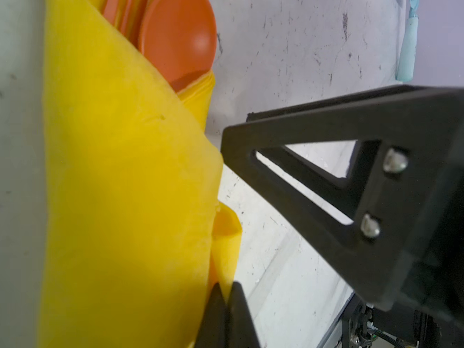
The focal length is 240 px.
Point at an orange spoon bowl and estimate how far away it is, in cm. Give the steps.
Location: (177, 34)
Edge pixels: (152, 0), (211, 66)
Span in pixels = sqrt((211 - 152)^2 + (66 - 0)^2) = 89 px
True span: about 3.7 cm
Distance = focal length * true span / span in pixels = 240 * 3.7 / 89 = 10.0 cm
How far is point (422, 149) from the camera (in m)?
0.063
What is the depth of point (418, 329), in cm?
32.1
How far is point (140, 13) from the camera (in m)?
0.090
